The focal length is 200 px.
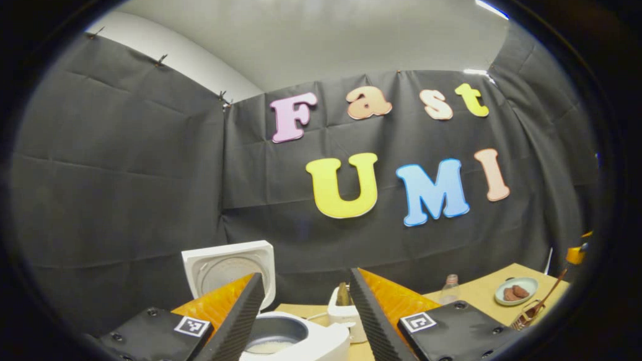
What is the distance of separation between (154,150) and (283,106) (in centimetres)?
82.5

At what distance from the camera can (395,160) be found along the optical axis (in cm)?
90.5

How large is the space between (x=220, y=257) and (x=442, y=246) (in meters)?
0.876

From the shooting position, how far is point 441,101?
0.923 meters

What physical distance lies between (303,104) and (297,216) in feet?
2.495

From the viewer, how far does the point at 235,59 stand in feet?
7.002

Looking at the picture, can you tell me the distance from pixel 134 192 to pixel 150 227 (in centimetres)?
18.4

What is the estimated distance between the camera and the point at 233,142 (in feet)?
3.861

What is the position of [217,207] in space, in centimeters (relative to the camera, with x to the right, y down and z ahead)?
(-59.5, 17.3, 101.5)

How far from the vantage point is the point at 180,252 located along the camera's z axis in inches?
27.05

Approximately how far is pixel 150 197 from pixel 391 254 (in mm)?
1109

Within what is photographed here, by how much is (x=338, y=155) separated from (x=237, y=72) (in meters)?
2.590

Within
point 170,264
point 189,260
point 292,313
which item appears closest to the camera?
point 189,260

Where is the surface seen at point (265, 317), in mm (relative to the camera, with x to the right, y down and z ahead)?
(-158, 480, 450)

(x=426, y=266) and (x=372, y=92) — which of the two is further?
(x=372, y=92)

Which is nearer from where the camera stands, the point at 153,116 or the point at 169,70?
the point at 153,116

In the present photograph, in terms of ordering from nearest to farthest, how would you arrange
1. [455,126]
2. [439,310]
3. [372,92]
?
[439,310]
[455,126]
[372,92]

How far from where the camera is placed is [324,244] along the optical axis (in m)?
0.873

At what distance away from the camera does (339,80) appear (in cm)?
113.4

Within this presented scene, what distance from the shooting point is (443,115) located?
35.39 inches

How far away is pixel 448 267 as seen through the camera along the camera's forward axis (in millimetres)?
687

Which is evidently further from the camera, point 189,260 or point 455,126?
point 455,126

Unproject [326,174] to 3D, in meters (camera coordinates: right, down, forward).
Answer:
(0.026, -0.034, 0.954)
